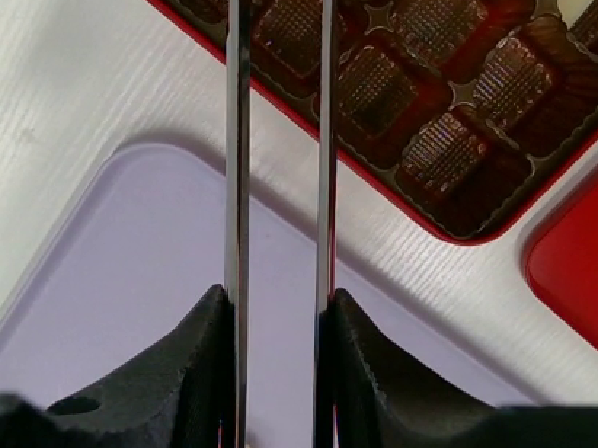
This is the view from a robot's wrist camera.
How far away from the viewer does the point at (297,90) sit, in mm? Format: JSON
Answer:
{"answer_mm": 230}
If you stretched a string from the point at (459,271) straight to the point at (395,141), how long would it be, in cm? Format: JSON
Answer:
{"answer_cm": 7.7}
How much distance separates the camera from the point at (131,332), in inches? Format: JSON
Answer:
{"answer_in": 12.0}
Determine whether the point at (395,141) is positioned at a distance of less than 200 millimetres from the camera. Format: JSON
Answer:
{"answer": false}
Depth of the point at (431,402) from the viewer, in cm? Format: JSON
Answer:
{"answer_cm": 7.8}
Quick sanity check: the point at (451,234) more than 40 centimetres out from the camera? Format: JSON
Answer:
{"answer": false}
